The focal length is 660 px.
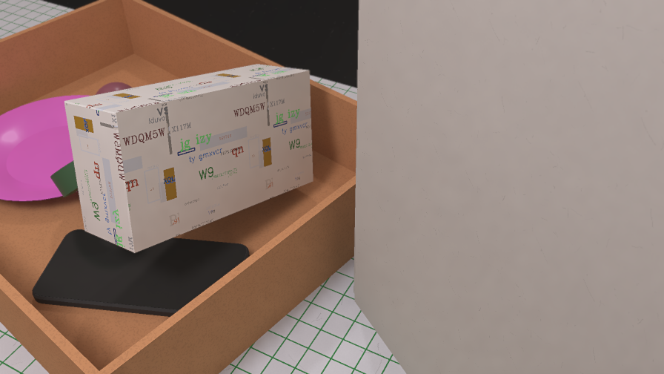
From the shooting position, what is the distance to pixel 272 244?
1.416 ft

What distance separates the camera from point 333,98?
22.33 inches

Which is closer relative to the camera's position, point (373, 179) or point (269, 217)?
point (373, 179)

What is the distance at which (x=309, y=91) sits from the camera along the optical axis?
54.2 cm

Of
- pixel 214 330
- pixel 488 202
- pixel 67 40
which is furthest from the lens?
pixel 67 40

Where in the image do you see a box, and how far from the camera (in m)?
[188,151], 0.457 m

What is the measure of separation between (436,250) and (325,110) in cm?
26.0

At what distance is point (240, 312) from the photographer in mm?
433

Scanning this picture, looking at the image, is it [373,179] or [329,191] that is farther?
[329,191]

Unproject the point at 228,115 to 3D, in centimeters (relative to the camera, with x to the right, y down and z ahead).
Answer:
(-7.5, -5.2, 47.9)

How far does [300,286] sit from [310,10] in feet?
7.837

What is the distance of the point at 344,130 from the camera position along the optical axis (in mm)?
579

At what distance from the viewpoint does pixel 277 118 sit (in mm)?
519

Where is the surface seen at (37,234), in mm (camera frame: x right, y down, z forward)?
(-241, 39, 543)

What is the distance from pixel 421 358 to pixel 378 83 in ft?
0.577

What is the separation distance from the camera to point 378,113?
0.359 meters

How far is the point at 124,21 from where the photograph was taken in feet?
2.419

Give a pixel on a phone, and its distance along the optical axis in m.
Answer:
(132, 275), 0.497 m

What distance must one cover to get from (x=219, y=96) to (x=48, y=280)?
0.622ft
